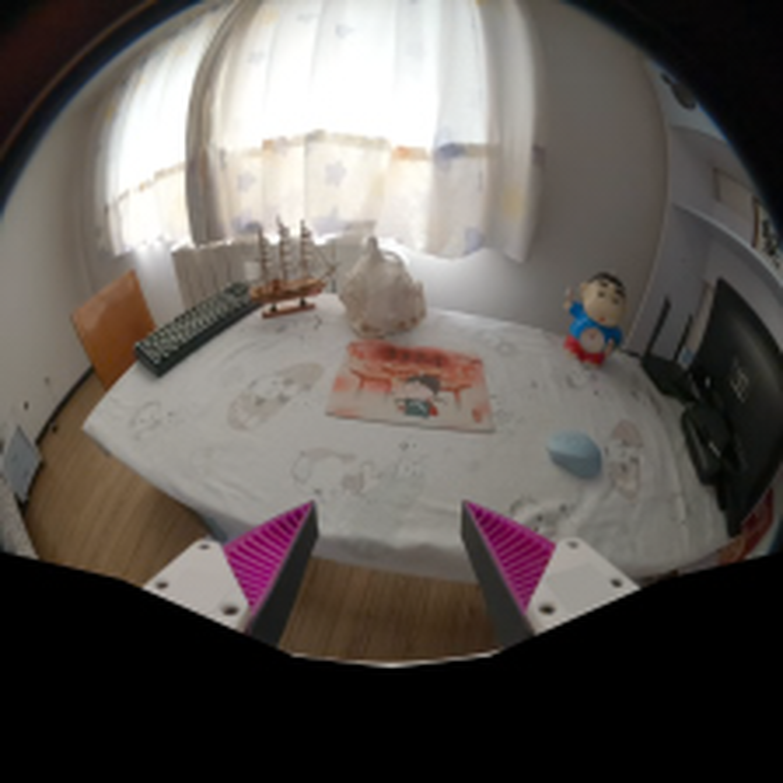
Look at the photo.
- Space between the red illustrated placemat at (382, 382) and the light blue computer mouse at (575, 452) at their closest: 9.7 cm
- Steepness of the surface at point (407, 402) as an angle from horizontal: 1°
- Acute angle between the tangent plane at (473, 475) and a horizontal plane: 0°
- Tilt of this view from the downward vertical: 47°
